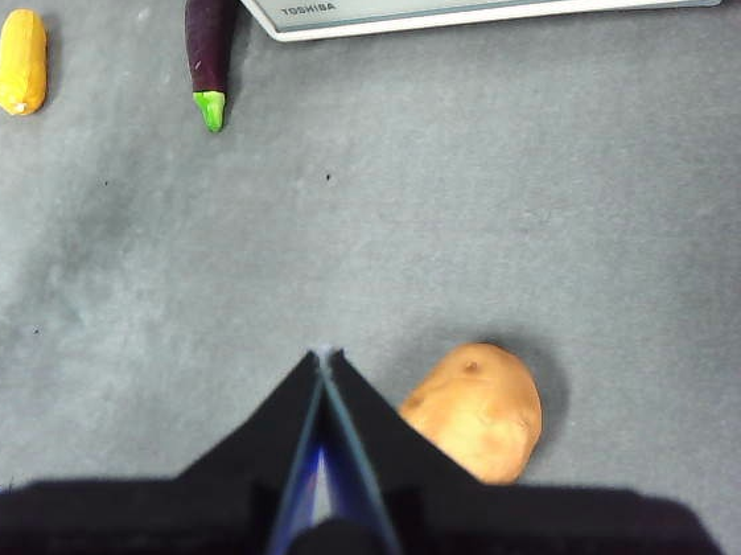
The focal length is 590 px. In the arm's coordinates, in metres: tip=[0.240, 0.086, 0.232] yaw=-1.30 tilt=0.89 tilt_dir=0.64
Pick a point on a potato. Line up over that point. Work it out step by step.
Potato: at (476, 411)
Going straight down, the gripper lands at: (472, 451)
Error right in the image ≈ 0.004 m
Error up in the image ≈ 0.017 m
Image right, in the arm's axes = (cos(yaw), sin(yaw)) = (cos(-1.30), sin(-1.30)) = (0.267, -0.964)
Image up, in the arm's axes = (-sin(yaw), cos(yaw)) = (0.964, 0.267)
Move = error right × image right + error up × image up = 0.004 × (0.267, -0.964) + 0.017 × (0.964, 0.267) = (0.017, 0.001) m
Target = tip + move = (0.240, 0.086) + (0.017, 0.001) = (0.257, 0.087) m
Distance to move = √(0.017² + 0.001²) = 0.017 m
Lined up already (within 0.02 m)? 0.017 < 0.02, so yes
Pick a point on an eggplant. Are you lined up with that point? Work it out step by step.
Eggplant: at (209, 41)
Going straight down, the gripper lands at: (472, 451)
Error right in the image ≈ -0.175 m
Error up in the image ≈ 0.312 m
Image right, in the arm's axes = (cos(yaw), sin(yaw)) = (cos(-1.30), sin(-1.30)) = (0.267, -0.964)
Image up, in the arm's axes = (-sin(yaw), cos(yaw)) = (0.964, 0.267)
Move = error right × image right + error up × image up = -0.175 × (0.267, -0.964) + 0.312 × (0.964, 0.267) = (0.254, 0.252) m
Target = tip + move = (0.240, 0.086) + (0.254, 0.252) = (0.494, 0.338) m
Distance to move = √(0.254² + 0.252²) = 0.358 m
Lined up (within 0.02 m)? 0.358 ≥ 0.02, so no
